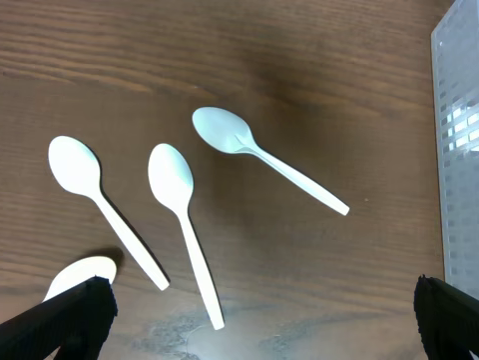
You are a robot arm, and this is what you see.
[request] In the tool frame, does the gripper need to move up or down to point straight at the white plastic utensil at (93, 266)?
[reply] You'd move down.
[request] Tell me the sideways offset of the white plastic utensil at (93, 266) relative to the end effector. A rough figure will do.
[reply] Something like 5 inches left.
